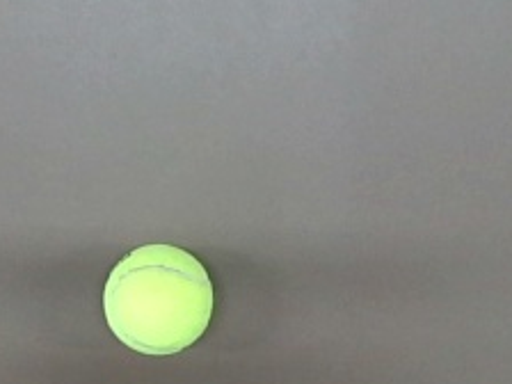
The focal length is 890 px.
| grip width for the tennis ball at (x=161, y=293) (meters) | 0.062 |
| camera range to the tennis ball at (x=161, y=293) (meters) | 0.494 |
